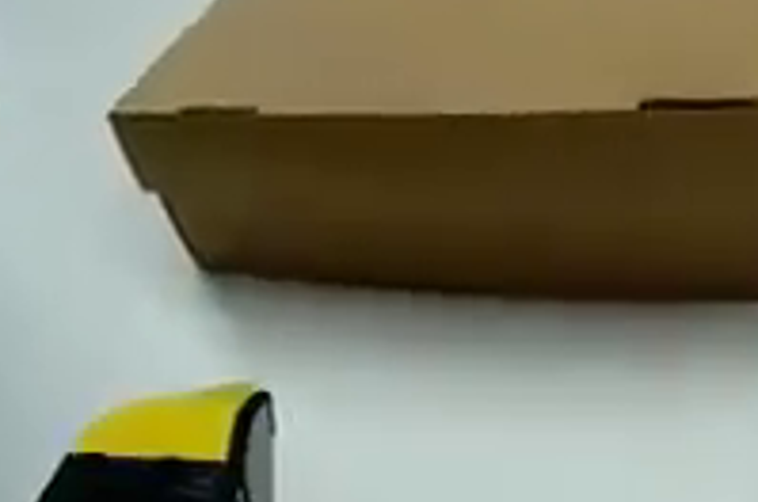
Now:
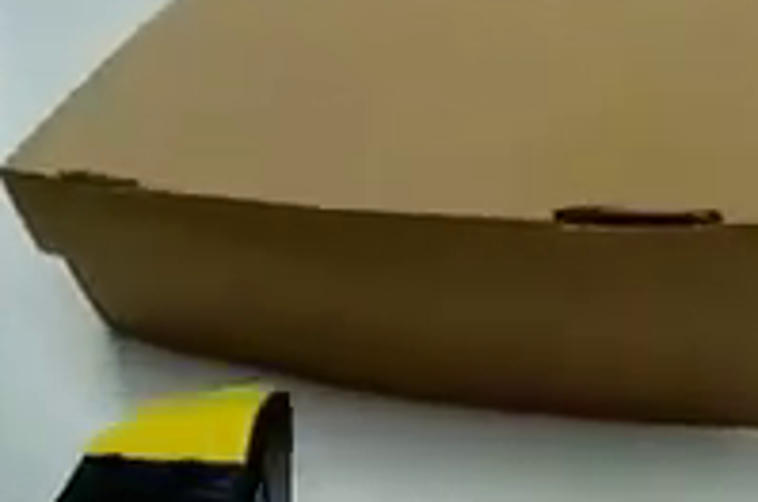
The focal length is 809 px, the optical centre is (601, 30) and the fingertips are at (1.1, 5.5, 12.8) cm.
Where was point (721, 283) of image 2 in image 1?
out of view
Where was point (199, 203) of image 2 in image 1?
[310, 123]
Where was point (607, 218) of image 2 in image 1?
[670, 108]
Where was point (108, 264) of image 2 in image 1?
[199, 199]
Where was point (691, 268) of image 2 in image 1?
[737, 147]
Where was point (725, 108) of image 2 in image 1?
[755, 30]
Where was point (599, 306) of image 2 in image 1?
[645, 196]
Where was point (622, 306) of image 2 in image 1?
[677, 187]
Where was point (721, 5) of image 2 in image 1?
out of view
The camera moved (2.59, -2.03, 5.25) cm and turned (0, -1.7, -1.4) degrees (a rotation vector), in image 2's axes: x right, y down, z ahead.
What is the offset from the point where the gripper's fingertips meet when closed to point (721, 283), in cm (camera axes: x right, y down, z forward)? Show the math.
In image 1: out of view, so can't triangulate
Depth by eye ≈ 18.7 cm
Right of the camera ≈ 2.9 cm
Down from the camera ≈ 6.1 cm
From the fingertips = (right, down, depth) − fingertips = (2.9, 6.1, 18.7) − (1.1, 5.5, 12.8) = (1.8, 0.6, 5.9) cm
Between the fingers? no
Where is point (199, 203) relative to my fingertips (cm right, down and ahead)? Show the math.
In image 1: (310, 123)
Lens distortion: too large to triangulate
Depth by eye ≈ 20.8 cm
Right of the camera ≈ -11.5 cm
Down from the camera ≈ 5.0 cm
From the fingertips = (right, down, depth) − fingertips = (-11.5, 5.0, 20.8) − (1.1, 5.5, 12.8) = (-12.6, -0.5, 8.0) cm
Between the fingers? no
